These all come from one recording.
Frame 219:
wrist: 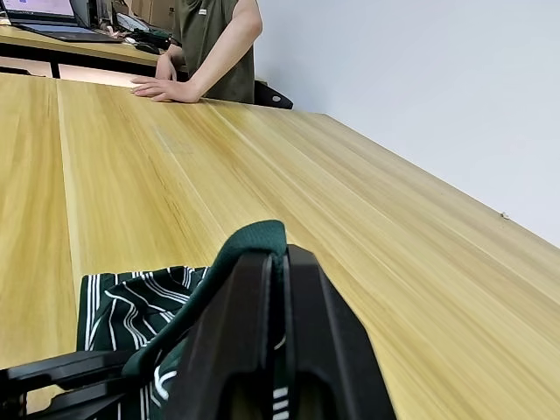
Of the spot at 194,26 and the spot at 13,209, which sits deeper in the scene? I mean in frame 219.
the spot at 194,26
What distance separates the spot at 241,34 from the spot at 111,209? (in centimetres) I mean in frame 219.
65.9 centimetres
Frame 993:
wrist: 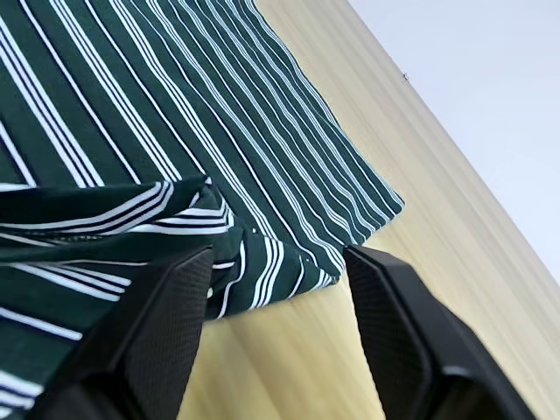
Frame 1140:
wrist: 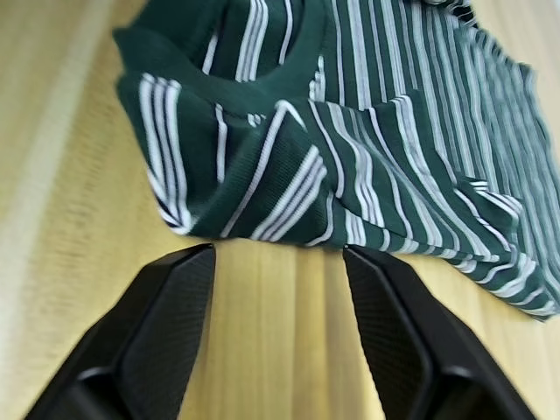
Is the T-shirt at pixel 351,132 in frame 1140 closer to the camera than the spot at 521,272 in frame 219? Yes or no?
yes
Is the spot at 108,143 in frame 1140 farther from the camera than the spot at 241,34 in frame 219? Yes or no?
no
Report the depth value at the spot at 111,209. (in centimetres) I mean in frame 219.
34.0 centimetres
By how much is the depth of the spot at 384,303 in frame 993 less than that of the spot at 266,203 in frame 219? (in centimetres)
37.4 centimetres
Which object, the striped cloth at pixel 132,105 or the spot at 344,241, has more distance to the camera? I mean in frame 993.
the spot at 344,241
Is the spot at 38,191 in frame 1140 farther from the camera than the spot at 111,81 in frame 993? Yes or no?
no
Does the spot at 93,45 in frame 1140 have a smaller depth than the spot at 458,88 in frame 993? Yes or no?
yes
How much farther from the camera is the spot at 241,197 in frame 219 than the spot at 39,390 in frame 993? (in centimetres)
35.7 centimetres
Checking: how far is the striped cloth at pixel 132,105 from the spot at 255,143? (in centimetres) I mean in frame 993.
8.0 centimetres
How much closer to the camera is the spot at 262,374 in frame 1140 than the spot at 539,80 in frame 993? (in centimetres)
40.0 centimetres
